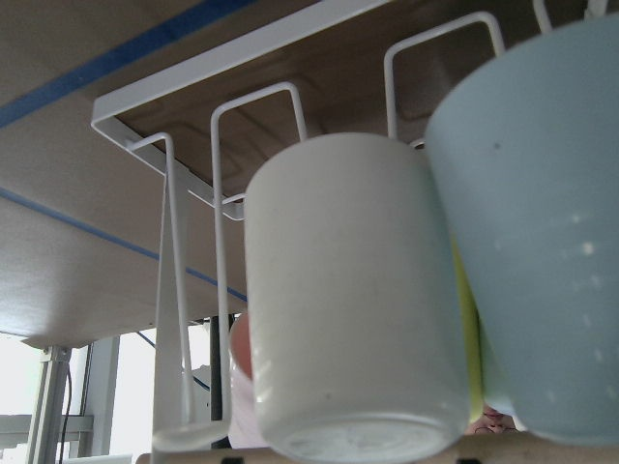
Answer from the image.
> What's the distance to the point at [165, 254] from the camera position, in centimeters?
24.5 cm.
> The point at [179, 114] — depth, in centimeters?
23.8 cm.
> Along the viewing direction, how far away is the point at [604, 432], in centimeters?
9.0 cm.
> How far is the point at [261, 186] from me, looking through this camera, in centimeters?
14.2 cm.
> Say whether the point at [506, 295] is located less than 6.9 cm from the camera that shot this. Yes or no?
No.
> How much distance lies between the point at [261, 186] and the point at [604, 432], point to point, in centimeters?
10.7 cm.
